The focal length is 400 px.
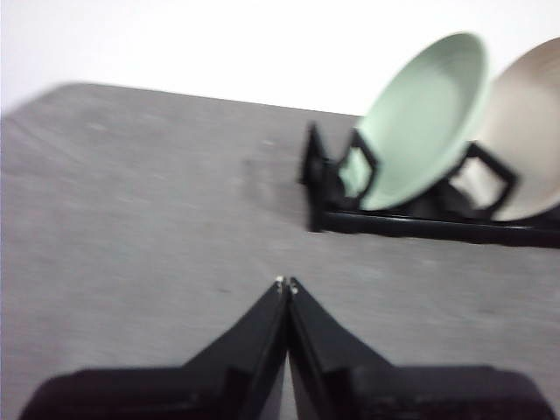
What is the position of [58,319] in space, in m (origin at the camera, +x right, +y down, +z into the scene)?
(-0.154, 0.074, 0.269)

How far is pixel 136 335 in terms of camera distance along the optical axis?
26.7 cm

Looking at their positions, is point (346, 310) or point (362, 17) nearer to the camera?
point (346, 310)

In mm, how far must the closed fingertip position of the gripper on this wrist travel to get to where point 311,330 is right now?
40

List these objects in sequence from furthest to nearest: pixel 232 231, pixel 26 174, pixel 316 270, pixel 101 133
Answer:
pixel 101 133 > pixel 26 174 > pixel 232 231 > pixel 316 270

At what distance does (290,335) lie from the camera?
0.365ft

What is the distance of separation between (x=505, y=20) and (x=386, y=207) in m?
0.538

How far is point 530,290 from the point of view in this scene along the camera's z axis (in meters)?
0.371

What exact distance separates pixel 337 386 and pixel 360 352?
0.075ft

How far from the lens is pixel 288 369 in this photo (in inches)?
10.27

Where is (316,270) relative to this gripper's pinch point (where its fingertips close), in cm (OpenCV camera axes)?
(2.7, 2.7, 22.1)

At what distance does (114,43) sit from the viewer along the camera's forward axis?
0.698 metres

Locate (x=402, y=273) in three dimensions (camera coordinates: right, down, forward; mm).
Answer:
(108, 58, 369)

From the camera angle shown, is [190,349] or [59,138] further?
[59,138]

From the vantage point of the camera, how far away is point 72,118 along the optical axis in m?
0.567

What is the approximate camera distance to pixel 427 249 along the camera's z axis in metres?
0.409

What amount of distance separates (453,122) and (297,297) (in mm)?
326

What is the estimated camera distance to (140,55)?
712mm

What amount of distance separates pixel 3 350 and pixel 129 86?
59.7 cm

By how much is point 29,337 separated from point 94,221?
0.133 m

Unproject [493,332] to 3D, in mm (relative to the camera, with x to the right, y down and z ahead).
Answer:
(164, 97, 315)

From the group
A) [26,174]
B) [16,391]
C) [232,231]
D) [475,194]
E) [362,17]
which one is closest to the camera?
[16,391]

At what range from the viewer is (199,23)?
2.275 ft

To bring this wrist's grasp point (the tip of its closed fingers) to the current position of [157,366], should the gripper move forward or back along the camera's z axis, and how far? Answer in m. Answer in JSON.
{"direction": "forward", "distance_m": 0.117}

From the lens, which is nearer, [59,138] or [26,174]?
[26,174]

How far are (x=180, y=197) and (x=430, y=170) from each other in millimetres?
253

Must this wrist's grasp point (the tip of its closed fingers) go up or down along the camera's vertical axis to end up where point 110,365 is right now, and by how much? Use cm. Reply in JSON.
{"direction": "down", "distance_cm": 6.8}
